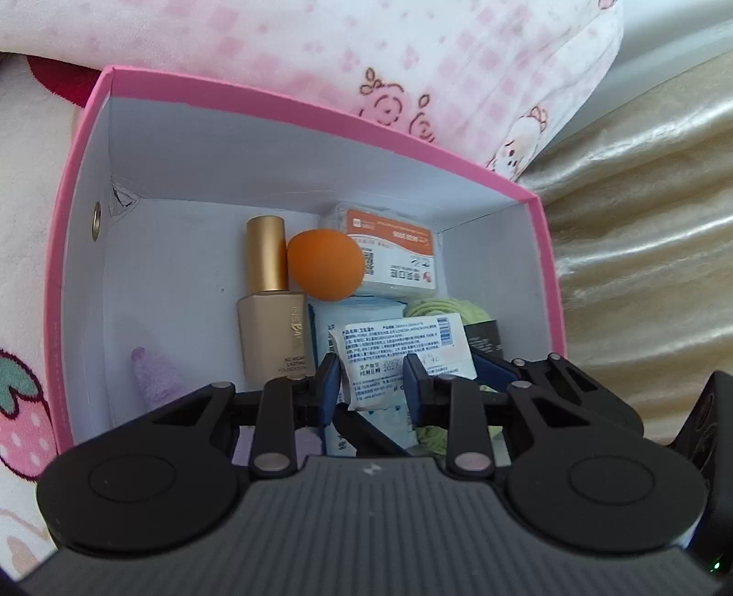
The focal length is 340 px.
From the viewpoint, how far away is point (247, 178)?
0.173m

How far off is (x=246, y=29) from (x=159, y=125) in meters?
0.083

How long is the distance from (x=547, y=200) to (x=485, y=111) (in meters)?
0.356

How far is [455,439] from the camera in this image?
0.225 ft

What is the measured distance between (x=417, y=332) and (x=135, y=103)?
0.528 feet

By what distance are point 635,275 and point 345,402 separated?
1.813 ft

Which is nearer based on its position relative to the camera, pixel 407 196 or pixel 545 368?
pixel 545 368

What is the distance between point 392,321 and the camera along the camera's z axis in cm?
16.3

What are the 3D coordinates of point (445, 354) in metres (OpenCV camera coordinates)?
(0.039, 0.037, 0.171)

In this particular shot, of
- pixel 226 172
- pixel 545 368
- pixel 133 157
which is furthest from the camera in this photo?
pixel 545 368

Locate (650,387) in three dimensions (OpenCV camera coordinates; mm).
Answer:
(469, 176, 409)

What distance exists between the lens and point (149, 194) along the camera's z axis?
6.48 inches

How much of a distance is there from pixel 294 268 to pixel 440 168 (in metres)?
0.100

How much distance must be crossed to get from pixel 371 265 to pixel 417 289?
44 mm

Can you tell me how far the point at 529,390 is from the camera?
0.088 m

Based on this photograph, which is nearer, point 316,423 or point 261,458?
point 261,458

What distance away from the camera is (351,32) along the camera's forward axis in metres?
0.172

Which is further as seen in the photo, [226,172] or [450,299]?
[450,299]

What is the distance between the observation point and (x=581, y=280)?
510 millimetres

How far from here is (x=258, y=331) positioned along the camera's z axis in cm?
17.2

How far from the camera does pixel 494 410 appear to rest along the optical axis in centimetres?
8.8

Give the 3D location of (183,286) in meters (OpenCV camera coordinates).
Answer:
(-0.107, 0.002, 0.176)

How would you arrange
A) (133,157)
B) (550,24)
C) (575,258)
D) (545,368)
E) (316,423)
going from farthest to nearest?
(575,258) → (550,24) → (545,368) → (133,157) → (316,423)
